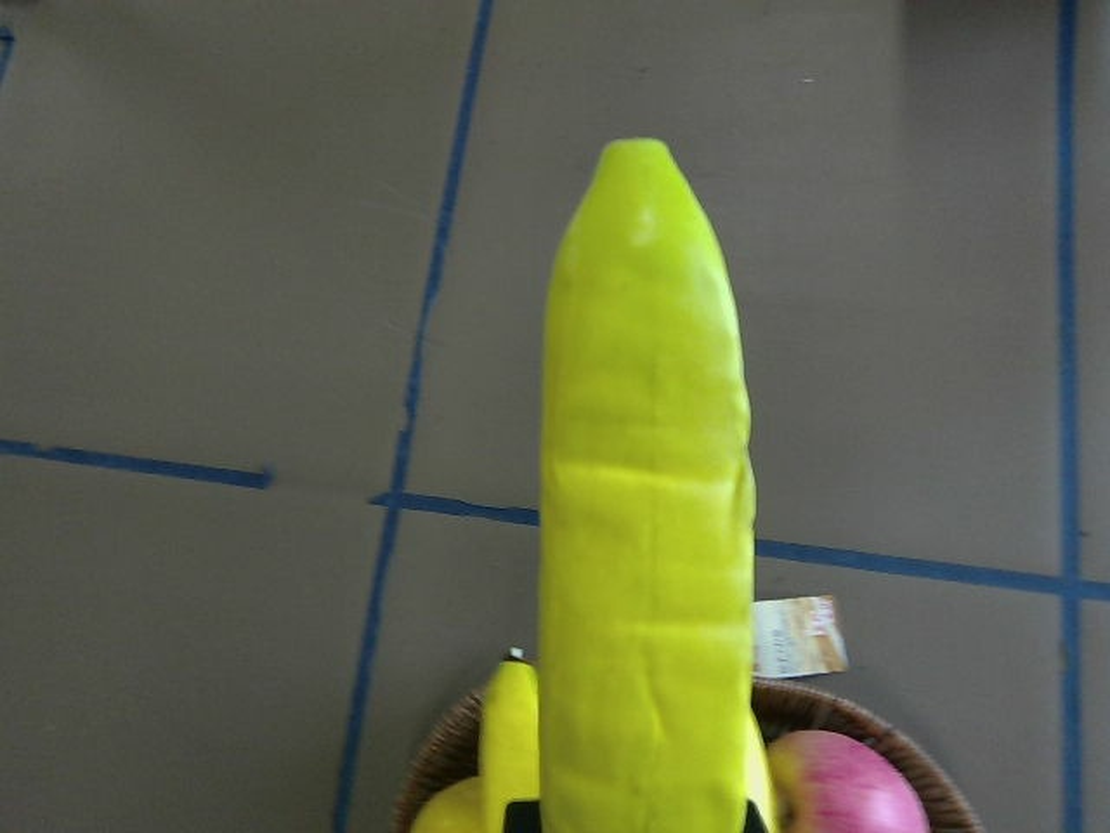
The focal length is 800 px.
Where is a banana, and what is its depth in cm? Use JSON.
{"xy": [649, 485], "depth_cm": 11.2}
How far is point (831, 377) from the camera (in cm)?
49.6
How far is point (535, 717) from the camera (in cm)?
38.4
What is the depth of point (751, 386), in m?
0.503
